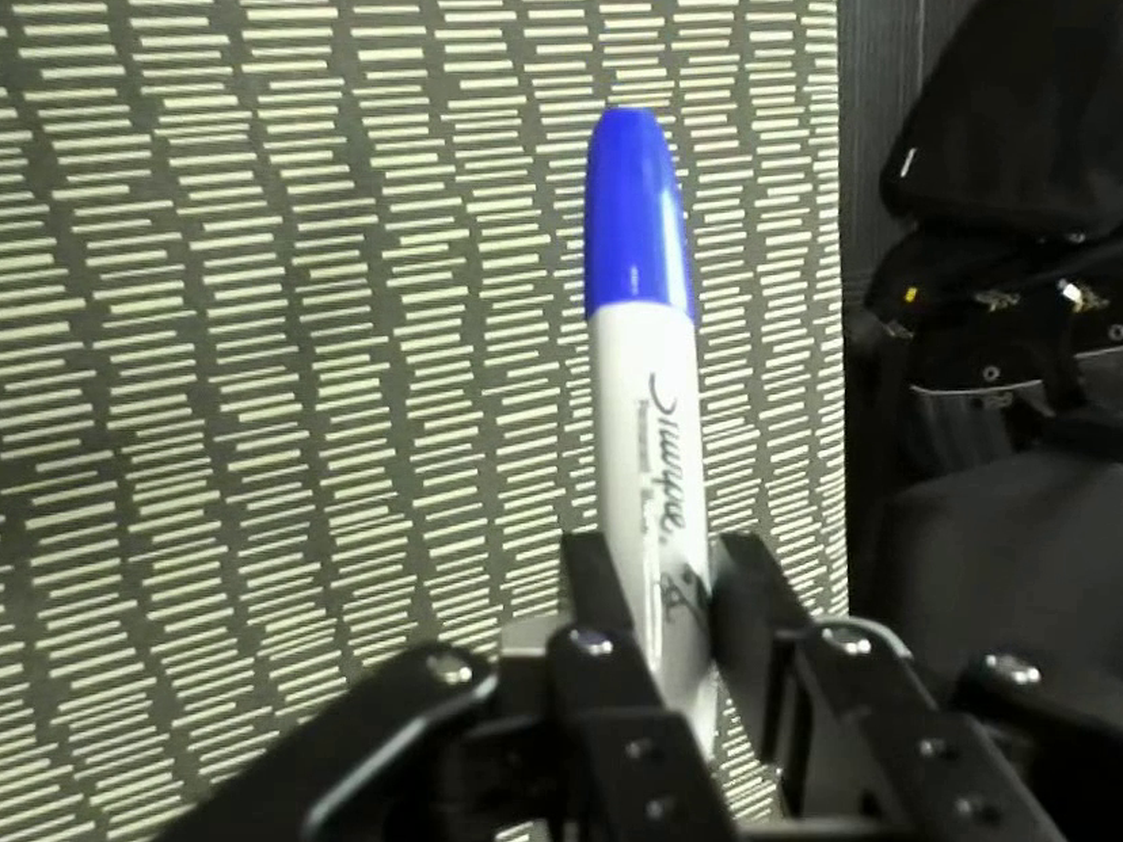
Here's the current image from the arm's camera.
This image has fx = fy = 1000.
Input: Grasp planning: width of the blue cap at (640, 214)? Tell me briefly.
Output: Best guess: 19 mm.
